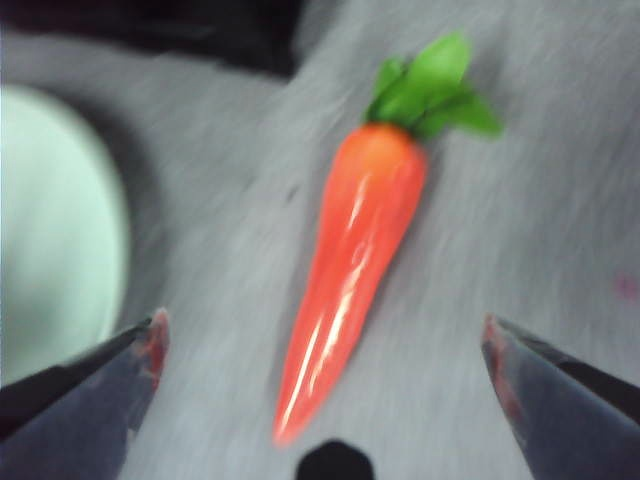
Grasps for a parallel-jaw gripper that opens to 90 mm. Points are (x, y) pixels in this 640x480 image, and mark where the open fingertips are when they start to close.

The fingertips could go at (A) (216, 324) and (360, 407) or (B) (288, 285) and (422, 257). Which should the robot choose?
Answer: B

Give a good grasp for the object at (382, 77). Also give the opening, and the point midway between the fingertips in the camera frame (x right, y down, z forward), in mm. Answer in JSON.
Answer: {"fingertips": [[298, 230], [409, 281]], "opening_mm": 60, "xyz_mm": [12, 8, 217]}

